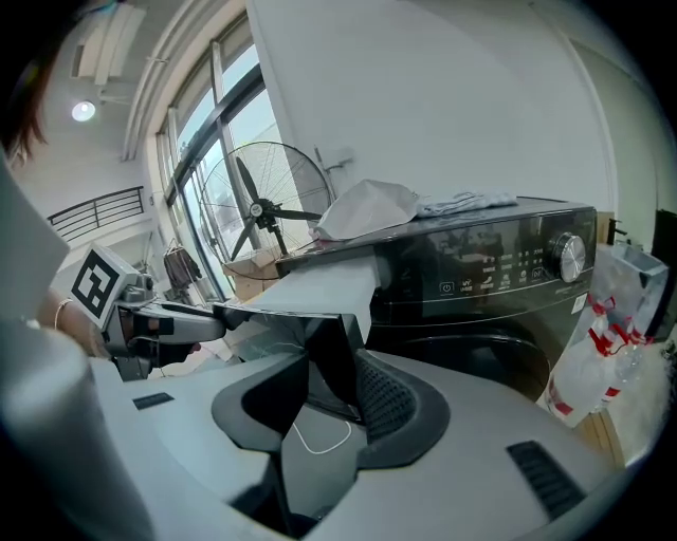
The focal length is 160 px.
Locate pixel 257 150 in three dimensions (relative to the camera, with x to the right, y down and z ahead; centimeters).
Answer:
(-44.6, -69.5, 72.7)

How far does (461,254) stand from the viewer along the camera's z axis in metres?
0.162

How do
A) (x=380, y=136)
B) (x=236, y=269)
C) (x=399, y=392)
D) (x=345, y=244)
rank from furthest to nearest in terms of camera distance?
(x=236, y=269)
(x=380, y=136)
(x=345, y=244)
(x=399, y=392)

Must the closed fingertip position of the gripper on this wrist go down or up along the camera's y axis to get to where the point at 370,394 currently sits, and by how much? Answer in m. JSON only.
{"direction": "down", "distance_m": 0.022}

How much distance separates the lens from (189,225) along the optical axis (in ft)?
6.822

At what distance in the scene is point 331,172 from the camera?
0.856 metres

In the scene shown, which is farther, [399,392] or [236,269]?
[236,269]

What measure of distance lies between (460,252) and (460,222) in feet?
0.117

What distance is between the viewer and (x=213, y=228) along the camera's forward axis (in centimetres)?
187.7

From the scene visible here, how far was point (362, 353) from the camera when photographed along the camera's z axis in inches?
3.79

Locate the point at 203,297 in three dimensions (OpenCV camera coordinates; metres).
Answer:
(-2.719, 0.514, 2.724)

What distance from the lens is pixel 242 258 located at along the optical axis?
3.830 feet

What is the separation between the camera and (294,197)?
2.766ft

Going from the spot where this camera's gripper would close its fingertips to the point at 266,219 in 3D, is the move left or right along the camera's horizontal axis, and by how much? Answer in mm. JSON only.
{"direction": "left", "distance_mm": 375}

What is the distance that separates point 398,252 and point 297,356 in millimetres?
165

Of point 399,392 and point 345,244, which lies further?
point 345,244

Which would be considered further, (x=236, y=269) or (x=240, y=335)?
(x=236, y=269)

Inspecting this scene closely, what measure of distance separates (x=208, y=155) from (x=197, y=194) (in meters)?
0.623

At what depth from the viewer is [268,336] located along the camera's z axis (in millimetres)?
129

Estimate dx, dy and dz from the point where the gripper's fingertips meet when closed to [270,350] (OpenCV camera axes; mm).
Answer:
(-53, 19, 26)

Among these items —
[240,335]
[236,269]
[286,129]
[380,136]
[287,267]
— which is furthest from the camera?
[236,269]

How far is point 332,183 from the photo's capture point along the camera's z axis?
0.880m

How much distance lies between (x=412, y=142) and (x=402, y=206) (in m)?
0.723

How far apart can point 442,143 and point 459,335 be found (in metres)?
0.930

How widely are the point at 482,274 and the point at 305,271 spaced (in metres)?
0.269

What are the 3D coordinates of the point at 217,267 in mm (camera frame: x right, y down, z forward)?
(-1921, -75, 2251)

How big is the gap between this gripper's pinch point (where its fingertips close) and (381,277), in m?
0.138
